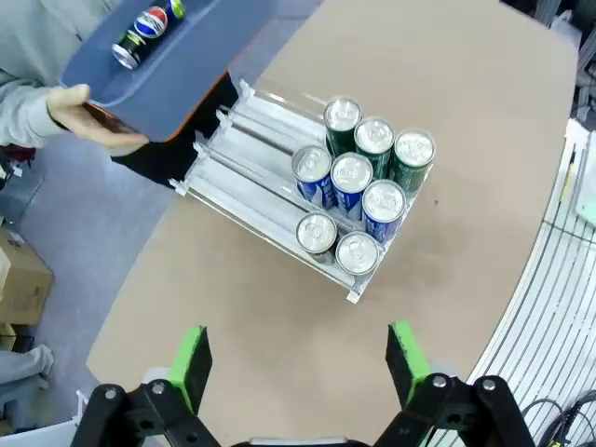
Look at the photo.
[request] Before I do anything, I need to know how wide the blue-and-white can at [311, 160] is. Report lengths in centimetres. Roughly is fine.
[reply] 4
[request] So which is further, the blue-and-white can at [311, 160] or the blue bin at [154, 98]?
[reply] blue-and-white can
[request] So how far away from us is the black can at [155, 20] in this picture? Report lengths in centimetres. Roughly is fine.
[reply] 37
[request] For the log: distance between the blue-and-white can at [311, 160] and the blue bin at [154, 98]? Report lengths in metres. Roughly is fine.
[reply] 0.20
